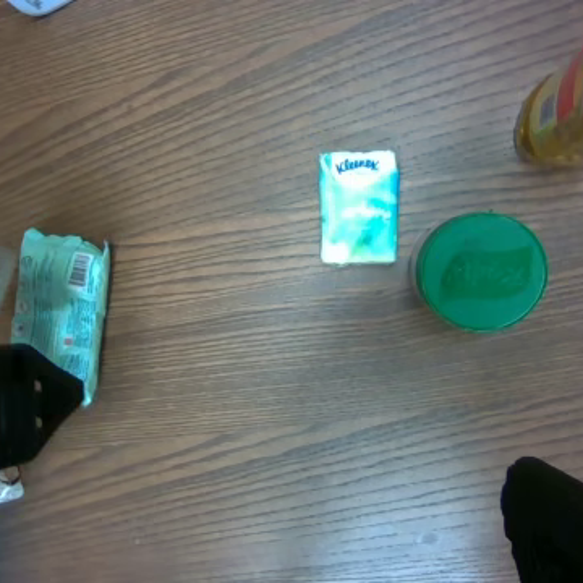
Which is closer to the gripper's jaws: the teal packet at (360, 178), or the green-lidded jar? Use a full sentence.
Between the green-lidded jar and the teal packet at (360, 178), the end-of-arm tool is nearest to the green-lidded jar.

